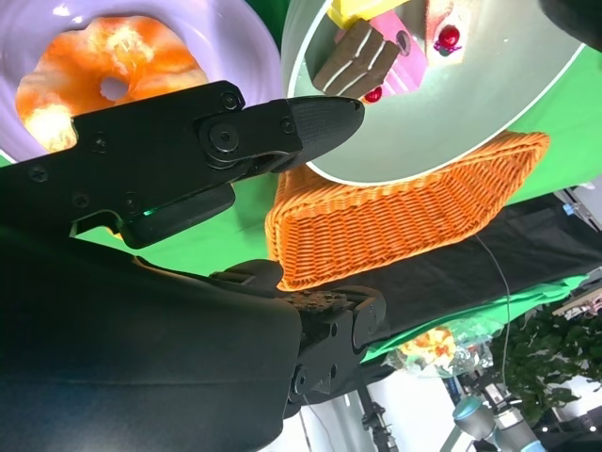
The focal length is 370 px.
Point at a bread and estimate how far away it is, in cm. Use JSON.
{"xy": [103, 71], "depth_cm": 21.3}
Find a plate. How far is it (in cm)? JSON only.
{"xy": [226, 38], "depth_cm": 23.8}
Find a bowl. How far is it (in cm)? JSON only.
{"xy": [470, 122], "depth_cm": 29.0}
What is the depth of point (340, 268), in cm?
45.5
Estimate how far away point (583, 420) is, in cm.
471.1
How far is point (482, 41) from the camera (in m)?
0.27
